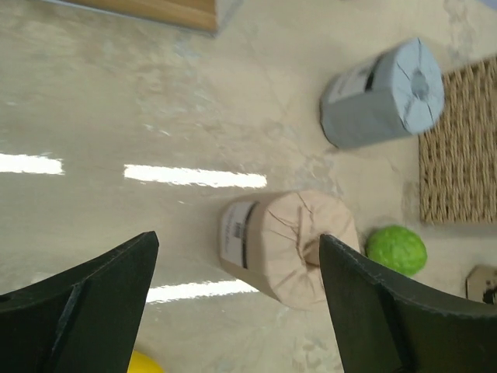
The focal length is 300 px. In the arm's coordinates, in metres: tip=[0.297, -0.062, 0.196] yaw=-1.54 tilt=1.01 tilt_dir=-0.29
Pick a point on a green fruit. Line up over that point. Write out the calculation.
Green fruit: at (394, 246)
Where the gripper would land: (162, 227)
Error right in the picture ≈ 0.291 m
Error up in the picture ≈ -0.027 m
Picture right, in the arm's axes = (cos(yaw), sin(yaw)) = (cos(-1.54), sin(-1.54)) = (0.031, -1.000)
Picture up, in the arm's axes = (-sin(yaw), cos(yaw)) = (1.000, 0.031)
Move = error right × picture right + error up × picture up = 0.291 × (0.031, -1.000) + (-0.027) × (1.000, 0.031) = (-0.018, -0.292) m
Target = tip + move = (0.297, -0.062) + (-0.018, -0.292) = (0.279, -0.354) m
Distance to move = √((-0.018)² + (-0.292)²) = 0.293 m
Lined up to begin with (within 0.02 m)? 0.293 ≥ 0.02, so no
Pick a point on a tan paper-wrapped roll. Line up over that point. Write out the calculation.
Tan paper-wrapped roll: at (269, 233)
Where the gripper would land: (162, 227)
Error right in the picture ≈ 0.063 m
Error up in the picture ≈ -0.002 m
Picture right, in the arm's axes = (cos(yaw), sin(yaw)) = (cos(-1.54), sin(-1.54)) = (0.031, -1.000)
Picture up, in the arm's axes = (-sin(yaw), cos(yaw)) = (1.000, 0.031)
Move = error right × picture right + error up × picture up = 0.063 × (0.031, -1.000) + (-0.002) × (1.000, 0.031) = (0.000, -0.063) m
Target = tip + move = (0.297, -0.062) + (0.000, -0.063) = (0.297, -0.125) m
Distance to move = √(0.000² + (-0.063)²) = 0.063 m
Lined up to begin with (within 0.02 m)? 0.063 ≥ 0.02, so no
